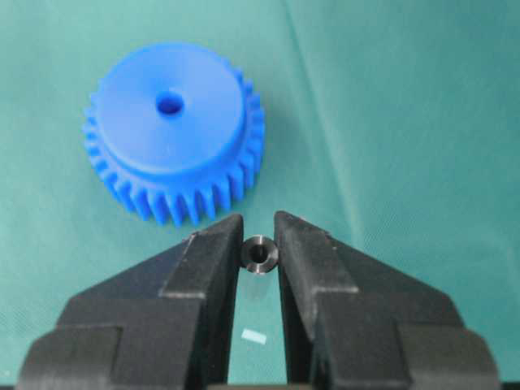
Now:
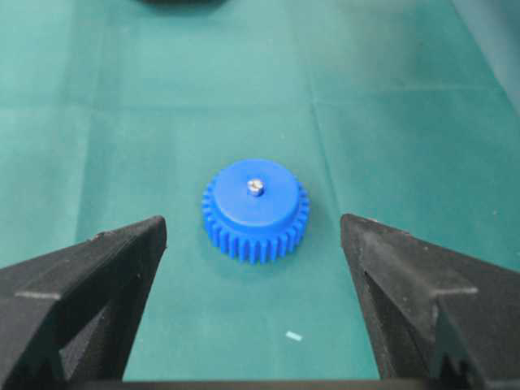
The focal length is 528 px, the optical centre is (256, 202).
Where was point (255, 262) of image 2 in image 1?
[182, 224]
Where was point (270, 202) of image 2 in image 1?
[195, 129]
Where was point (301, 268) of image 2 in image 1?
[259, 223]
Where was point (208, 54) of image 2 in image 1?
out of view
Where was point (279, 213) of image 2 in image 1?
[211, 145]
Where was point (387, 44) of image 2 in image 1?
out of view
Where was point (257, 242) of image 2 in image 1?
[179, 196]
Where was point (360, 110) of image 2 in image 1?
out of view
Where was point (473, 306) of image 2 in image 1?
on the gripper
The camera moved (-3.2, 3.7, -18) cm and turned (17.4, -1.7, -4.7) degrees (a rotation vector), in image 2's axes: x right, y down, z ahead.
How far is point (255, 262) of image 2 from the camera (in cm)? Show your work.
Match in image 1: (182, 224)
Lens distortion: small
With the camera's turn undone = (182, 224) rotated by (-17.4, 1.7, 4.7) degrees = (186, 385)
Shift in y = 385 - 262 = 123 px
Pixels from centre = 385 - 202 = 183 px
Depth = (focal length · move down - pixels from centre · move ahead) / shift = (528 · 3.7 - 183 · (-18)) / 123 = (1953.6 - (-3294)) / 123 = 5247.6 / 123 = 42.7 cm
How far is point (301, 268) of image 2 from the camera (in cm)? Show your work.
Match in image 1: (259, 223)
Lens distortion: small
With the camera's turn undone = (259, 223) rotated by (-17.4, 1.7, 4.7) degrees = (267, 392)
Shift in y = 392 - 268 = 124 px
Pixels from centre = 392 - 202 = 190 px
Depth = (focal length · move down - pixels from centre · move ahead) / shift = (528 · 3.7 - 190 · (-18)) / 124 = (1953.6 - (-3420)) / 124 = 5373.6 / 124 = 43.3 cm
